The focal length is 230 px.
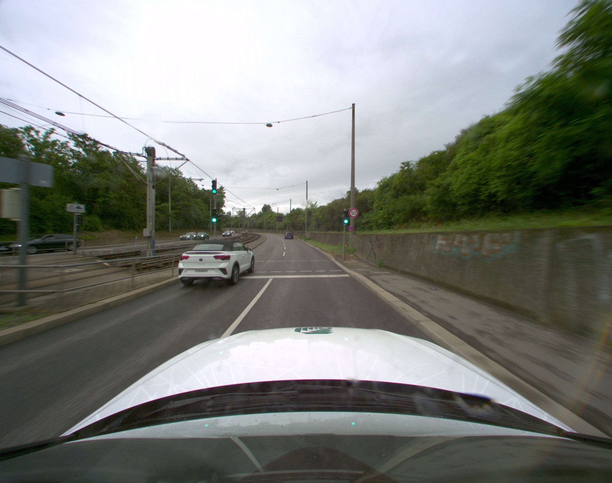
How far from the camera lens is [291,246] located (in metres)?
27.2

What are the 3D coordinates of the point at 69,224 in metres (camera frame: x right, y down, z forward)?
(-25.87, -1.70, 24.56)

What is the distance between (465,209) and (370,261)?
20.3ft

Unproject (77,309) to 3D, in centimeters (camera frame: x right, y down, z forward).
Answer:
(-474, 139, 466)

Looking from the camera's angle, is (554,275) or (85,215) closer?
(554,275)

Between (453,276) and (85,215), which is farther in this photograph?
(85,215)

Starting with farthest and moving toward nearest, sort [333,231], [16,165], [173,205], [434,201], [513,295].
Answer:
[173,205]
[333,231]
[434,201]
[16,165]
[513,295]

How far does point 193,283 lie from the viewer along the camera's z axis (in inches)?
251

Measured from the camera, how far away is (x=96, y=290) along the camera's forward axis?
600cm

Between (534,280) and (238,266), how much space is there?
25.4 feet

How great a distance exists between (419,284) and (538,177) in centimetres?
370

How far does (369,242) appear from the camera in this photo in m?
14.1

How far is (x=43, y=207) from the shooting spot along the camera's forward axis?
2236 cm

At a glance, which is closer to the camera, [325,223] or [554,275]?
[554,275]

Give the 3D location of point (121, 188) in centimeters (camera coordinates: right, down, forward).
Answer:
(-2767, -750, 3347)

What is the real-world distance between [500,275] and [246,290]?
6.20m

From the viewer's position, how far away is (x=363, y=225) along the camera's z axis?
59.4ft

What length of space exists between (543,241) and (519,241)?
45 cm

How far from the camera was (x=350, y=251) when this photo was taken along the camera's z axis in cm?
1711

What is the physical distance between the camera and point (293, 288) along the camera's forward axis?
704 cm

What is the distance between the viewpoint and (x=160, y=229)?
42.0 meters

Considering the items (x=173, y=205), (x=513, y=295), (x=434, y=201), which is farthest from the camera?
(x=173, y=205)

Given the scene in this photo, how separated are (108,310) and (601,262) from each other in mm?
8752
